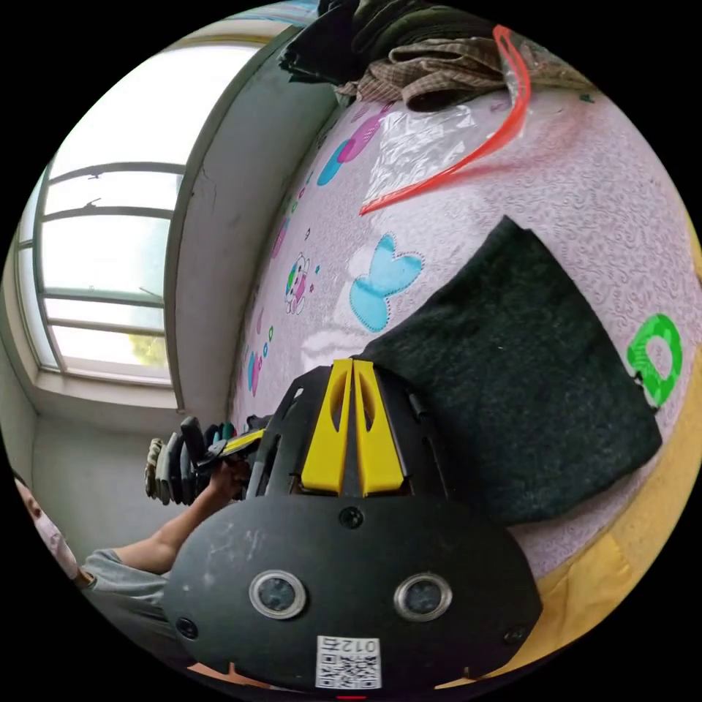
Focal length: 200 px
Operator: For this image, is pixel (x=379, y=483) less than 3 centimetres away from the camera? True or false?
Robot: false
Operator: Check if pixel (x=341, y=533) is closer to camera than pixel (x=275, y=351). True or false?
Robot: true
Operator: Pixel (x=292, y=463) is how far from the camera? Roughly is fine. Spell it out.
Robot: six centimetres
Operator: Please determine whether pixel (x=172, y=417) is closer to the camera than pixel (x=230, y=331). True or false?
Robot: false
